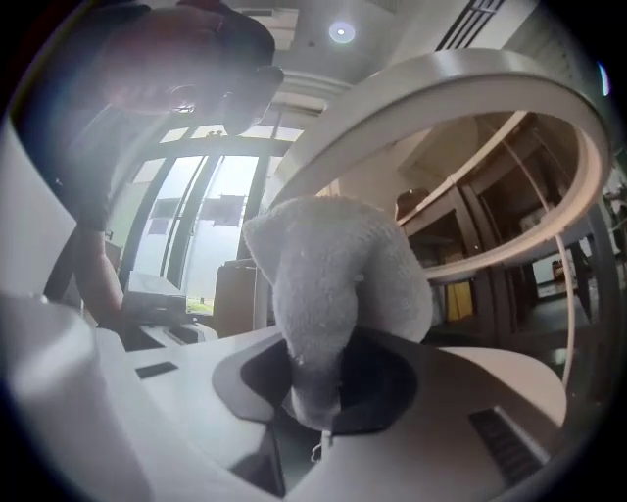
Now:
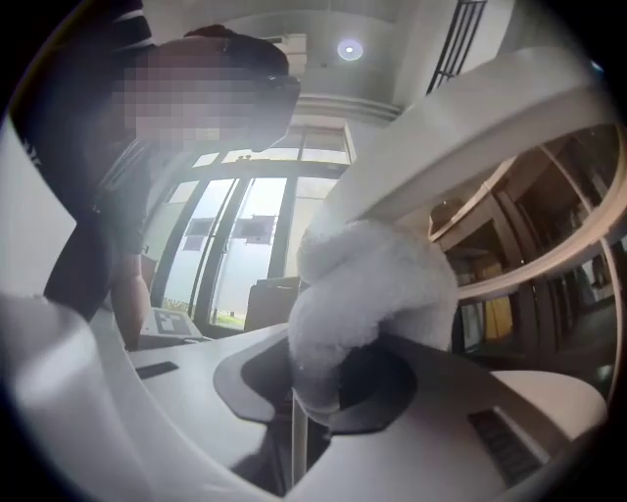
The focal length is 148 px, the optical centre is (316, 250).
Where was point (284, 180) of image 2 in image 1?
[256, 159]
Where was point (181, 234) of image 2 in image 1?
[146, 217]
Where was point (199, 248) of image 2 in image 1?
[164, 231]
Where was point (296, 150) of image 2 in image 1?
[271, 128]
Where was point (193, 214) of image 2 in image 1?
[158, 194]
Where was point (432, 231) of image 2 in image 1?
[398, 217]
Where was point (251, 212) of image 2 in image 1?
[219, 191]
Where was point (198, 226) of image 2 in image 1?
[163, 208]
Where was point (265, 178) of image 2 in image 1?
[235, 156]
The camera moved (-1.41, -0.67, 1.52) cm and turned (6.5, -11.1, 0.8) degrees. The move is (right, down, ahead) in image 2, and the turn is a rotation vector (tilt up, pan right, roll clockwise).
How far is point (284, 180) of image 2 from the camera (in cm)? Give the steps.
Match in image 1: (256, 159)
Lens distortion: too large to triangulate
Depth by eye ≈ 222.0 cm
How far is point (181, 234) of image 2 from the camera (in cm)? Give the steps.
Match in image 1: (146, 217)
Lens distortion: too large to triangulate
Depth by eye ≈ 167.9 cm
